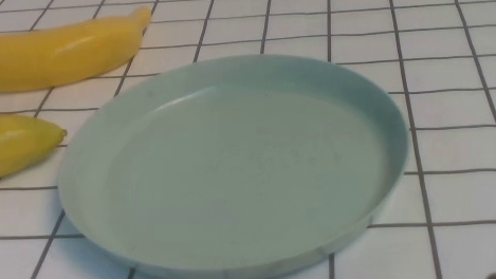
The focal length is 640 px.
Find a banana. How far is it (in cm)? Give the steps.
Position in the image: (55, 57)
Endpoints: (48, 30), (56, 85)
Apparent span = √((56 − 48)² + (85 − 30)²) = 56 px
Real span ≈ 3.8 cm
Distance = focal length × real span / apparent span = 640 × 3.8 / 56 = 43.4 cm
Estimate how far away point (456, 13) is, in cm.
49.6
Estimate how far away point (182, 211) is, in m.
0.345
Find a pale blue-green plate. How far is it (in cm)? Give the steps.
Position in the image: (239, 168)
Endpoints: (60, 169), (402, 169)
Apparent span = 402 − 60 = 342 px
Real span ≈ 18.6 cm
Distance = focal length × real span / apparent span = 640 × 18.6 / 342 = 34.8 cm
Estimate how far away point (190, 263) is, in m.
0.314
